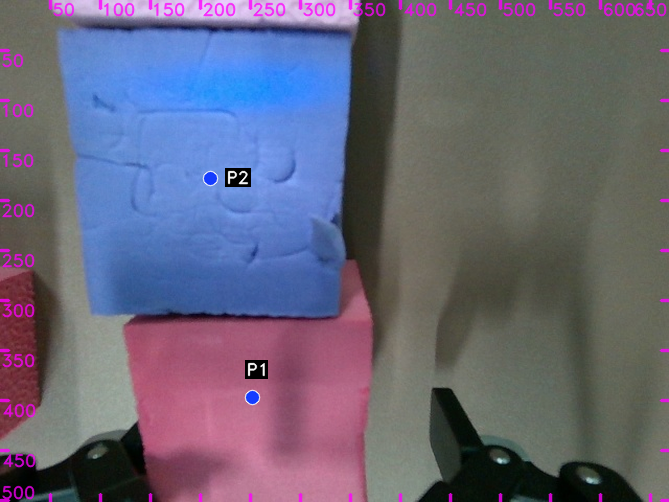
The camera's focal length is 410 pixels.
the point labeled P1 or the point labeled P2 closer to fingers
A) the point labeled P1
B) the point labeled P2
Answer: A
